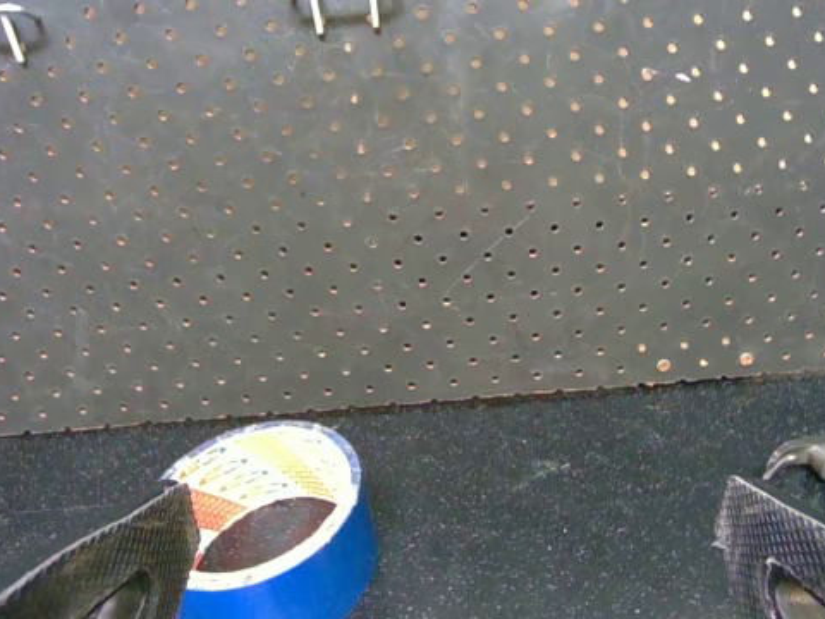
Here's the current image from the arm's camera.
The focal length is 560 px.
Operator: If this photo were flipped left-to-right, would the hammer @ [822, 453] be to the left or right of the blue tape roll @ [310, 583]?
Robot: Left
Operator: To make the blue tape roll @ [310, 583] bump the hammer @ [822, 453] by a sideways shove, should the shove go leftward or rightward, as the camera sees it?
Robot: Rightward
Operator: Were the photo printed and hung upside down on a wall, which of the blue tape roll @ [310, 583] or the hammer @ [822, 453] would be seen nearer the ceiling?
Robot: The blue tape roll
